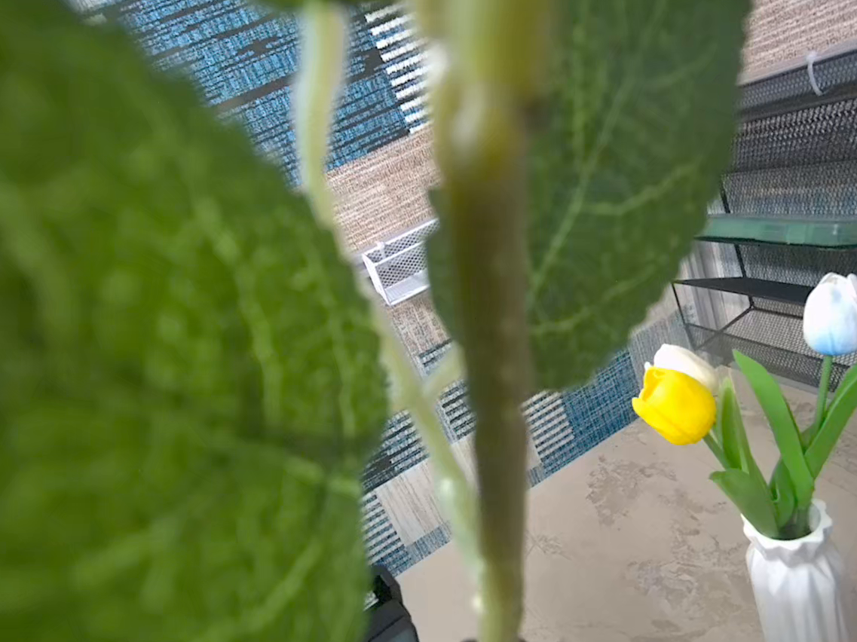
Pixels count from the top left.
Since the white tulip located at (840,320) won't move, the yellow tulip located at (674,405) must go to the right in the image to meet it.
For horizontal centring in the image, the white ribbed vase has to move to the left.
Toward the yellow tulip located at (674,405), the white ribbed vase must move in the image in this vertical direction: up.
